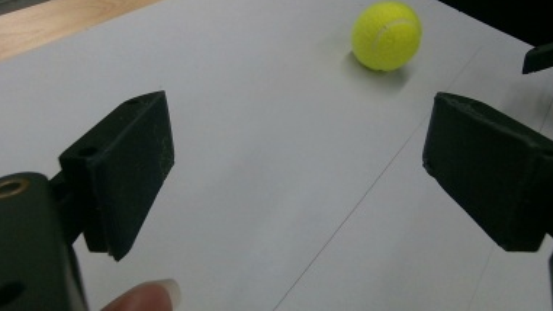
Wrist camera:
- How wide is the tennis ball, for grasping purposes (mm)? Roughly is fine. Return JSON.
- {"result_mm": 62}
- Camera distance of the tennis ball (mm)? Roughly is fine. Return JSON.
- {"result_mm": 285}
